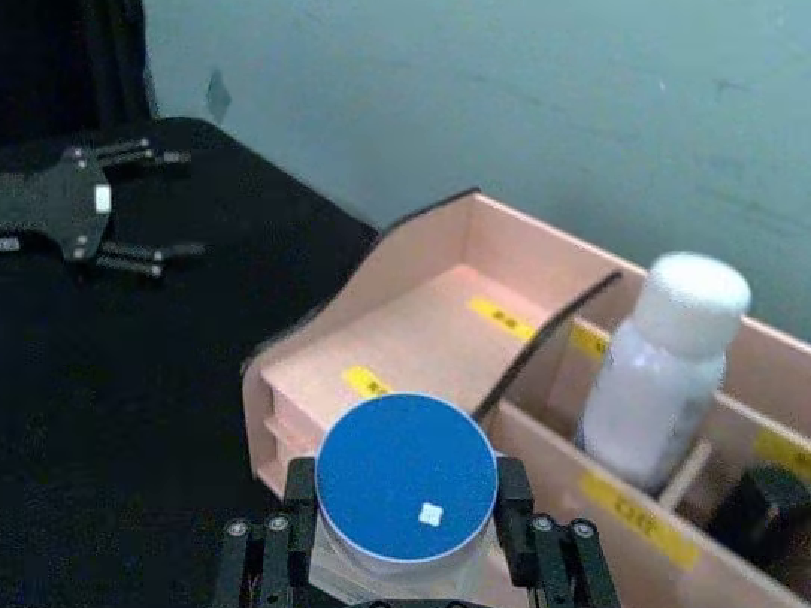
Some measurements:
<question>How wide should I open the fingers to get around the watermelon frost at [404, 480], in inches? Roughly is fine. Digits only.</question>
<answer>2</answer>
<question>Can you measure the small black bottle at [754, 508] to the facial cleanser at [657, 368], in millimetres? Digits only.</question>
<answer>68</answer>
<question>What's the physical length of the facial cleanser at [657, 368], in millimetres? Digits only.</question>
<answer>99</answer>
